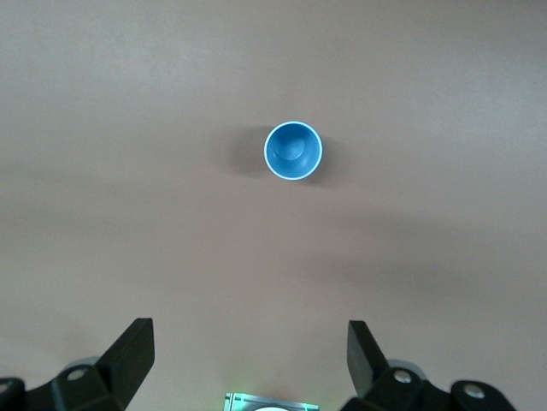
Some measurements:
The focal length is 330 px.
If the hand keeps moving straight where it points, how far until the fingertips are level with the light-blue cup?
A) 0.40 meters B) 0.24 meters
-> A)
How far does the light-blue cup sit to either side of the jaws?
A) 0.04 meters left B) 0.04 meters right
-> B)
